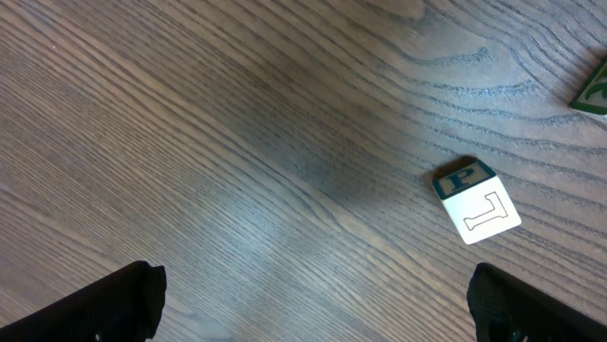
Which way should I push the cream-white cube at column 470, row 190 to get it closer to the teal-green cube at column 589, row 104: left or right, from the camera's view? right
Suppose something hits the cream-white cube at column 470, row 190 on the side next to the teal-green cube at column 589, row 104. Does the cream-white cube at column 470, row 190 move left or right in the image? left
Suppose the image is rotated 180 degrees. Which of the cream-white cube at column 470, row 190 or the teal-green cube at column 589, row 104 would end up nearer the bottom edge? the teal-green cube
